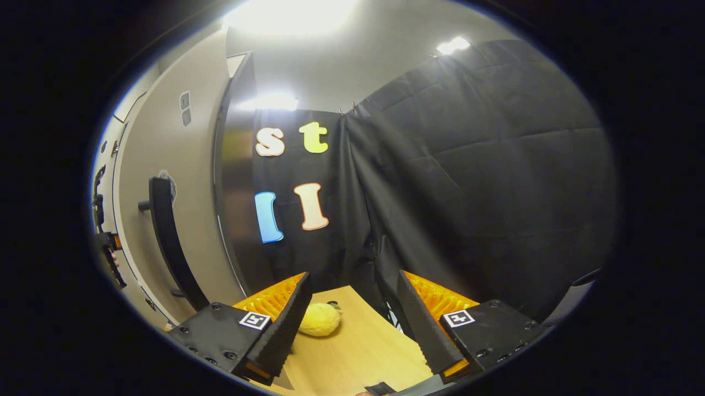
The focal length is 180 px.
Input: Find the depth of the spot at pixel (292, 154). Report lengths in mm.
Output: 1032 mm.
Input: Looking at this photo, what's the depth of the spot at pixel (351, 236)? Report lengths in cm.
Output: 109.3 cm.
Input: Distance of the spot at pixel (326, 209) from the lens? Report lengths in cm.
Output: 107.8 cm.
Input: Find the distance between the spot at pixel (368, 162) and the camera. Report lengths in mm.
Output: 1015 mm.
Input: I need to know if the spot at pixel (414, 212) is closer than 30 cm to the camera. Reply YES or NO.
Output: NO.
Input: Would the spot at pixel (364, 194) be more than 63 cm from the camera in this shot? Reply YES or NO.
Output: YES.
